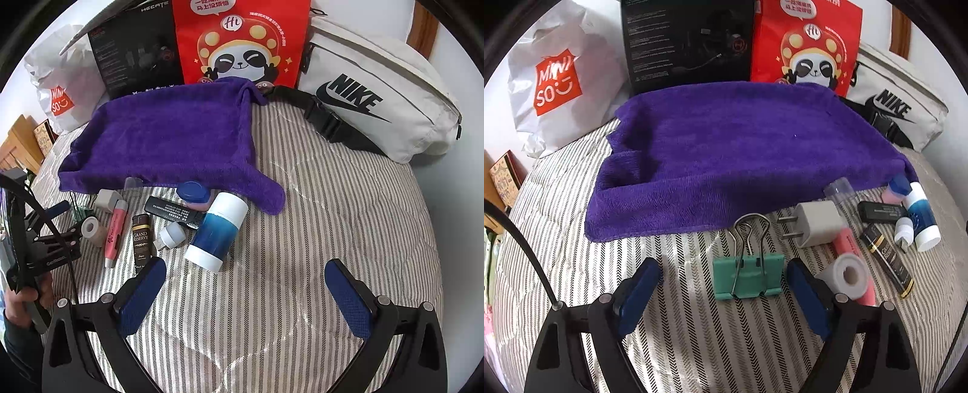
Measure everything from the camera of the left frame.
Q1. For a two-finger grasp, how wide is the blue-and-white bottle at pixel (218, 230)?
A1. 0.035 m.

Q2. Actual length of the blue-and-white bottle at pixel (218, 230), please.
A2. 0.074 m.

